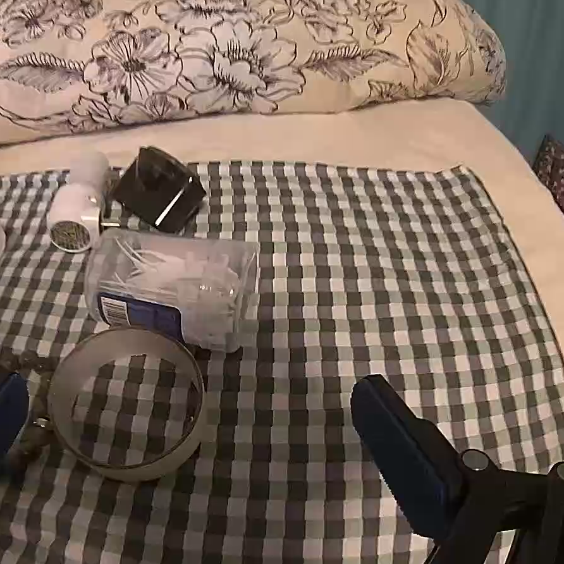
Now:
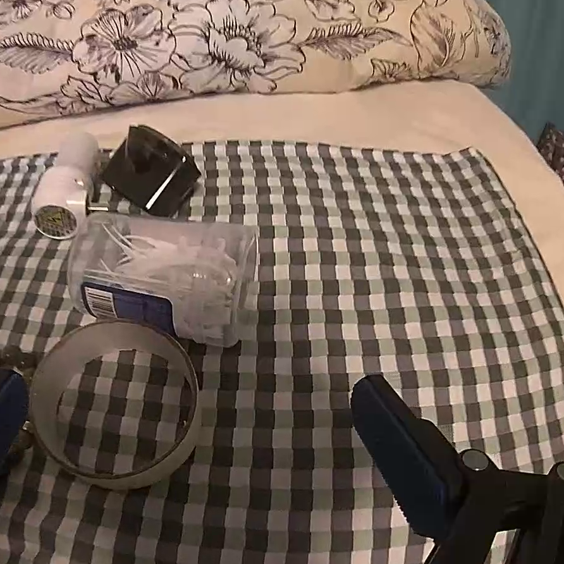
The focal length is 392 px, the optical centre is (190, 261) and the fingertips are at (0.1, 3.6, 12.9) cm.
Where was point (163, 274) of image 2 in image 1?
[172, 286]
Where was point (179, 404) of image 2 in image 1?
[185, 404]
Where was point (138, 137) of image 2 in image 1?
[147, 158]
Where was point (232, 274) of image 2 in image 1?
[234, 286]
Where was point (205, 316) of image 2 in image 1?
[210, 325]
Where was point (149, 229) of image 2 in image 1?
[158, 245]
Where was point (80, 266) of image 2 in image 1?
[95, 278]
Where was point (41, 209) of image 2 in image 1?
[56, 224]
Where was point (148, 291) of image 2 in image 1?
[159, 301]
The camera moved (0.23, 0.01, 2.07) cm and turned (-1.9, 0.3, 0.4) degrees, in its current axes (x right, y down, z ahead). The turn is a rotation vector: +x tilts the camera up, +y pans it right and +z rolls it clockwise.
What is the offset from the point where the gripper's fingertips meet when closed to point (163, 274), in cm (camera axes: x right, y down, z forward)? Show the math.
Same point in image 1: (172, 286)
Lens distortion: small
Corrected for the turn = (172, 286) rotated by (1.9, -0.3, -0.4) degrees = (170, 273)
Parallax in x = 170 - 163 = 7 px, too small to triangulate
Depth: about 18.3 cm
Right of the camera = (x - centre x) * depth / focal length = (163 - 190) * 18.3 / 392 = -1.3 cm
Down from the camera = (y - centre y) * depth / focal length = (274 - 261) * 18.3 / 392 = 0.6 cm
Offset = (right, down, depth) - fingertips = (-1.3, 0.6, 18.3) - (0.1, 3.6, 12.9) = (-1.4, -3.0, 5.4) cm
Would the fingertips close on that exact spot? no
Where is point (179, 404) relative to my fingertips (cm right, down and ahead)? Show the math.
Same point in image 1: (185, 404)
Lens distortion: too large to triangulate
Depth: about 18.9 cm
Right of the camera: about -0.6 cm
Down from the camera: about 7.2 cm
Offset = (right, down, depth) - fingertips = (-0.6, 7.2, 18.9) - (0.1, 3.6, 12.9) = (-0.7, 3.6, 6.0) cm
Would the fingertips close on that exact spot? no
